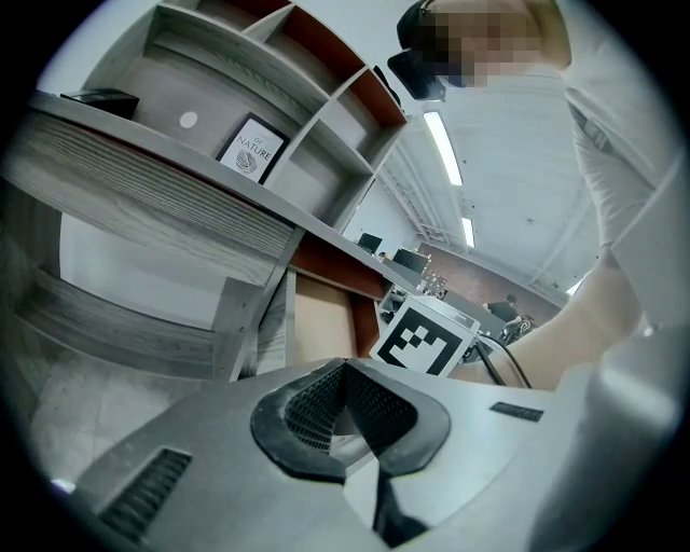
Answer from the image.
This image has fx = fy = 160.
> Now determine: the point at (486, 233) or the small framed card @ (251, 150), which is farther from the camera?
The point at (486, 233)
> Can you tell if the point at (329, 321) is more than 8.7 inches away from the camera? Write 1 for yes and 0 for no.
1
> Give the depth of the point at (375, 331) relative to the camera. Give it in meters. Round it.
0.29 meters
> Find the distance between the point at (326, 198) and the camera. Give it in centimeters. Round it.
57 centimeters
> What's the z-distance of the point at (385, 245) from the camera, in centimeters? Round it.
464 centimeters
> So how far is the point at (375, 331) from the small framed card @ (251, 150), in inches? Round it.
23 inches
